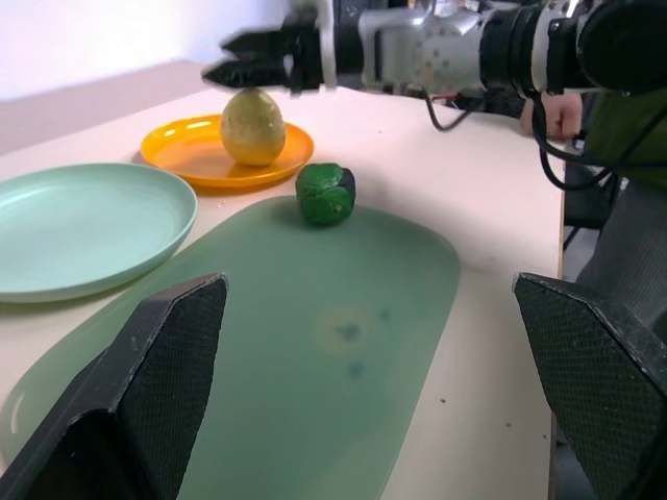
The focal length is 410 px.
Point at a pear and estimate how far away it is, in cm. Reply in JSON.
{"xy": [252, 127], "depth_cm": 42.4}
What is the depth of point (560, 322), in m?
0.083
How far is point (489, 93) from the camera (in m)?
0.320
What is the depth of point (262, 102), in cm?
41.8
